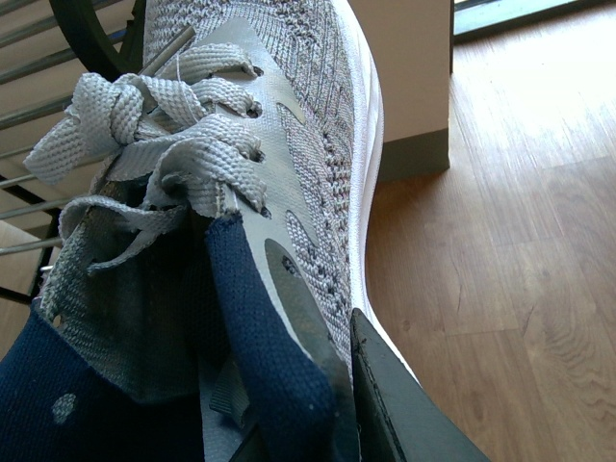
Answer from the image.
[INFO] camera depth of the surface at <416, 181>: 68 centimeters
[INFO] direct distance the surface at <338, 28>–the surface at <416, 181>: 58 centimeters
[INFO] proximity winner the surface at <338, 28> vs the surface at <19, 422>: the surface at <19, 422>
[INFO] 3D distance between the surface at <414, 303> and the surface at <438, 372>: 11 centimeters
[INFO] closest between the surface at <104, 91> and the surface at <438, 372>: the surface at <104, 91>
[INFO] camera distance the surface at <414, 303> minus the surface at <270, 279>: 54 centimeters
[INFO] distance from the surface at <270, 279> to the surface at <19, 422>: 6 centimeters
